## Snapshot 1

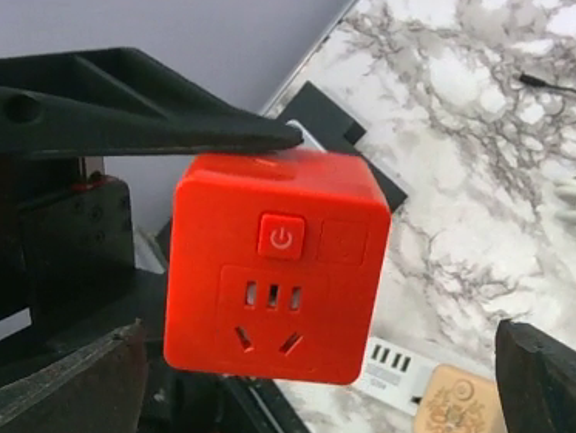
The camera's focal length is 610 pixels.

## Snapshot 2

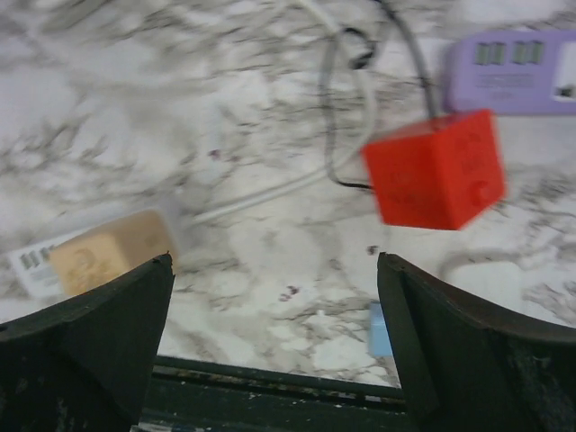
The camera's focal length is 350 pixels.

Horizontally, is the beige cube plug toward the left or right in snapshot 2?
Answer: left
